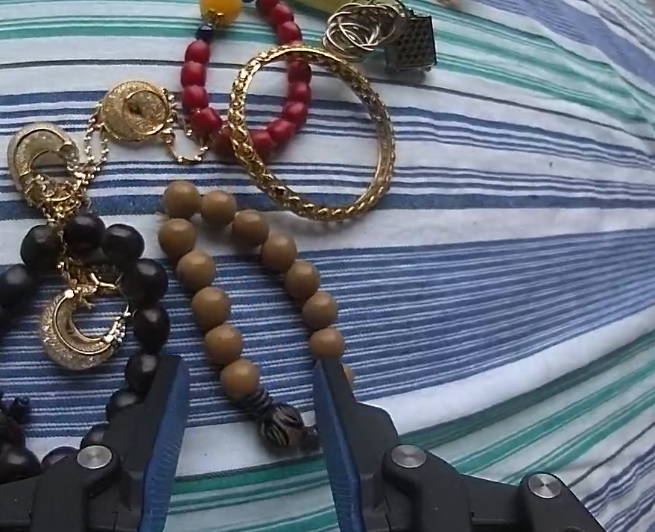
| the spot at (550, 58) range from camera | 10.2 in. |
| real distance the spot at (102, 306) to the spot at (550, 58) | 11.7 in. |
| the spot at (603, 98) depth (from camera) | 11.1 in. |
